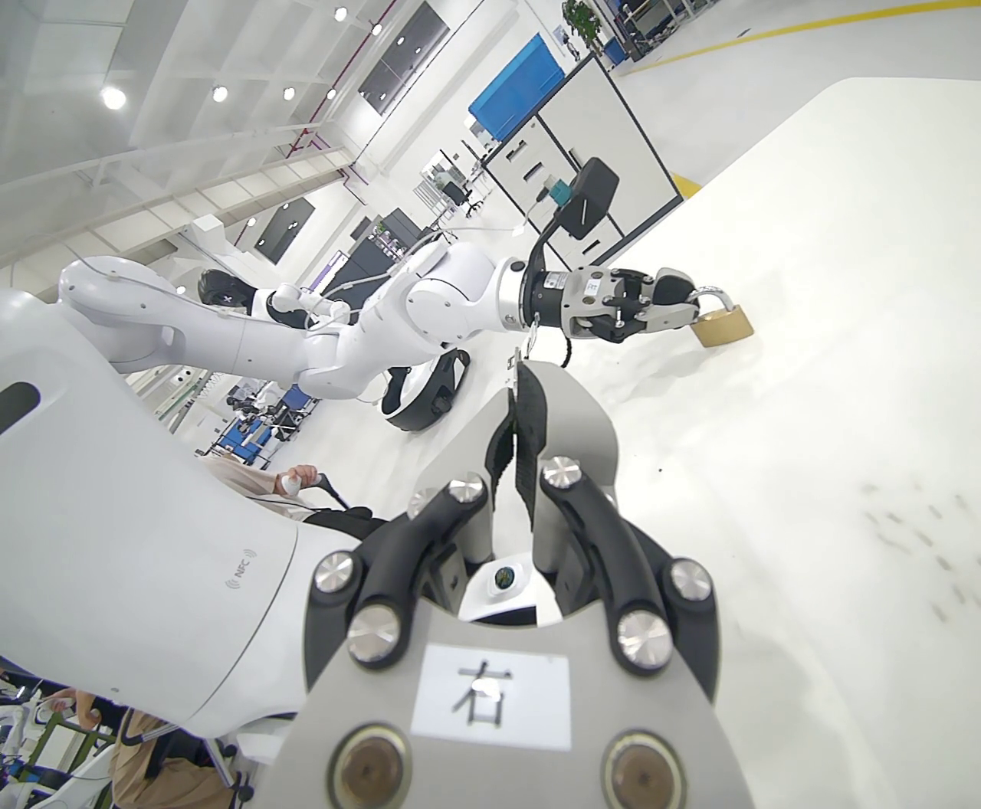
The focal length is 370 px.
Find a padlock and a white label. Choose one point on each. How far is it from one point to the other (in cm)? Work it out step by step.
Padlock: pixel (720, 327), depth ≈ 33.3 cm
White label: pixel (475, 695), depth ≈ 5.1 cm
Offset across the image ≈ 22.6 cm
Depth offset = 33.3 - 5.1 = 28.2 cm
Distance = √(offset across the image² + depth offset²) = √(22.6² + 28.2²) = 36.1 cm
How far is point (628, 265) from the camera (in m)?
0.56
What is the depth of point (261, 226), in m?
5.52
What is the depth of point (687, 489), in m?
0.28
